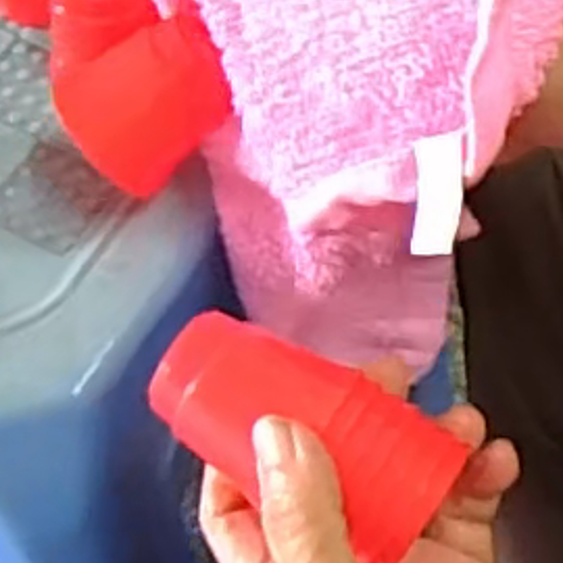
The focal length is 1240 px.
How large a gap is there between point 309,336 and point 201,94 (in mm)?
103

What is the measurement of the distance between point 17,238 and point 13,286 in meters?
0.02

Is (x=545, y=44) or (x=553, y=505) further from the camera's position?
(x=553, y=505)

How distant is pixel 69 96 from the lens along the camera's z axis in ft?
1.39

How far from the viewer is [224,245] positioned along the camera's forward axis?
1.477ft

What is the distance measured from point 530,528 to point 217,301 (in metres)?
0.18

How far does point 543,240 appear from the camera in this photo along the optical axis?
1.485 feet

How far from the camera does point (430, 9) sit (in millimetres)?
338

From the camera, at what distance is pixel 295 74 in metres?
0.36

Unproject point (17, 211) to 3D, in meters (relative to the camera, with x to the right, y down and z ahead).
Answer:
(-0.096, -0.025, 0.454)

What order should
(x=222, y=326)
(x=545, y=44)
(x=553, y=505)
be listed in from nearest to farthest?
(x=545, y=44) → (x=222, y=326) → (x=553, y=505)

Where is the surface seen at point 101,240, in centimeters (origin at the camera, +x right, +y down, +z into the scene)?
(-6.4, -1.4, 44.0)

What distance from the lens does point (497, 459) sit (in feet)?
1.21

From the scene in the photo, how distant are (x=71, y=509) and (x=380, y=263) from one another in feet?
0.46

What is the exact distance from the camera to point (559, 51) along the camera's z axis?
32.6 cm

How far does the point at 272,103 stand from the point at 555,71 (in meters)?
0.09

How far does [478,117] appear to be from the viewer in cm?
33.0

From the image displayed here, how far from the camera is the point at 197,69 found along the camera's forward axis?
15.79 inches

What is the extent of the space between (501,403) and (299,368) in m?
0.15

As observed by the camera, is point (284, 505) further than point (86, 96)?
No

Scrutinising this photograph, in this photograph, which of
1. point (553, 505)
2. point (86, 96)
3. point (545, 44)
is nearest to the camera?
point (545, 44)

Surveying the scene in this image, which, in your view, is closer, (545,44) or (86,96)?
(545,44)

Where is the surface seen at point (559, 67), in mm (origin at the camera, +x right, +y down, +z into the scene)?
(73, -56, 328)
